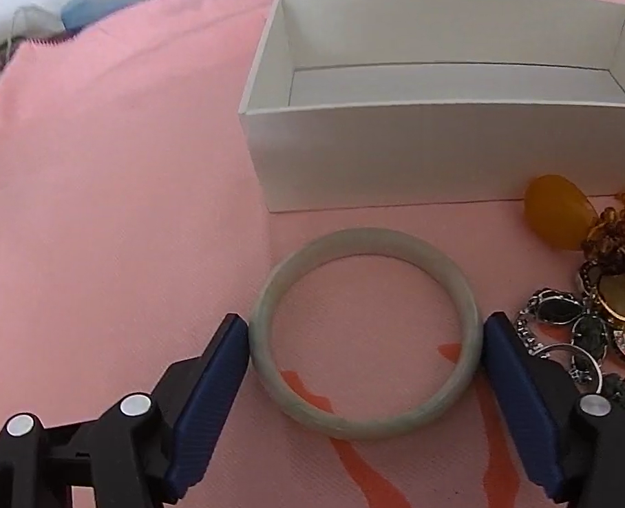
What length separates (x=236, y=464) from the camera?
0.111 metres

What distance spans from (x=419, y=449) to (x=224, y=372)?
0.184 ft

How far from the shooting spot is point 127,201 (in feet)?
0.573

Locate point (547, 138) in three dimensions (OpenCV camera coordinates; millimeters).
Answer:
(75, -36, 117)

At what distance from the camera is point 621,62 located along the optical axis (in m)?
0.164

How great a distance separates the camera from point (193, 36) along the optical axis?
0.759ft

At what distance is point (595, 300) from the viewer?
0.361 feet

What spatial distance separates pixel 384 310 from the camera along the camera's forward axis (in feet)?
0.427

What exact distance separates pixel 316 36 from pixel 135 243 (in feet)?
0.412

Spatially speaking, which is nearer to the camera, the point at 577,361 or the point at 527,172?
the point at 577,361

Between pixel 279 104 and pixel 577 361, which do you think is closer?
pixel 577 361

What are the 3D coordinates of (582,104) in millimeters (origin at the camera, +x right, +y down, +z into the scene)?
(82, -45, 104)

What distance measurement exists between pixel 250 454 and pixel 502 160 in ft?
0.397

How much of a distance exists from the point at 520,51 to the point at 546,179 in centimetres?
10.2

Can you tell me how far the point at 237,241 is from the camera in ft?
0.502

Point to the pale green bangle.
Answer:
(361, 422)

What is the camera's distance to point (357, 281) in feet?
0.450

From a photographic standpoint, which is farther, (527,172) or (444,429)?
(527,172)
